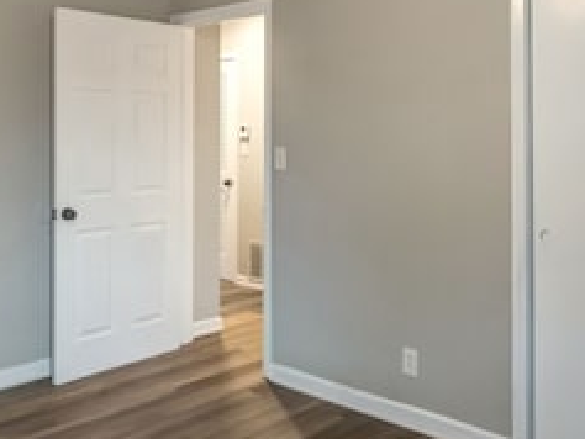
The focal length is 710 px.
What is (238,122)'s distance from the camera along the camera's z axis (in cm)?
650

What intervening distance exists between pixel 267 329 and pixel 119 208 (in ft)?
3.68

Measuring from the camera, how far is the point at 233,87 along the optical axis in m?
6.48

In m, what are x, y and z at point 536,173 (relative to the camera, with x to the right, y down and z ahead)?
(1.01, -0.19, 2.81)

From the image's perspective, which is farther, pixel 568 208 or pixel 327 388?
pixel 327 388

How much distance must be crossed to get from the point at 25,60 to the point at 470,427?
3.01 meters

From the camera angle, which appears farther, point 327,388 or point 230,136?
point 230,136

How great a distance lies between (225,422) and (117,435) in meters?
0.49

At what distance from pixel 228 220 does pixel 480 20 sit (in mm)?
4099

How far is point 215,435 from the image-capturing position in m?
3.42

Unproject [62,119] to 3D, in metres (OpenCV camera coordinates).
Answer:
(-1.24, -0.57, 4.00)

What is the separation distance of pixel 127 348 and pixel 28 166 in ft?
3.94

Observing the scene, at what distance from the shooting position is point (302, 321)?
393cm

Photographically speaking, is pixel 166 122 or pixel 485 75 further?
pixel 166 122

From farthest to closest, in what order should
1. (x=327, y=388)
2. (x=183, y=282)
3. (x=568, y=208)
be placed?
1. (x=183, y=282)
2. (x=327, y=388)
3. (x=568, y=208)

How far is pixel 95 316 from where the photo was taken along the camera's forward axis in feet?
13.9

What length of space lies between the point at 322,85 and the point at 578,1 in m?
1.43

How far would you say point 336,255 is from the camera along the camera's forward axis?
12.1 feet

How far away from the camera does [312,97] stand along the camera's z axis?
372 centimetres

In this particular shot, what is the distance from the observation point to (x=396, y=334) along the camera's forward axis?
3.44 m

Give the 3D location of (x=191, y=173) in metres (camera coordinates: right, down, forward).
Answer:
(-0.63, -0.31, 4.66)

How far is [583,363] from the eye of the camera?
110 inches

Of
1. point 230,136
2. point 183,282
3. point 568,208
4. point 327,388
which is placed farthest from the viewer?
point 230,136
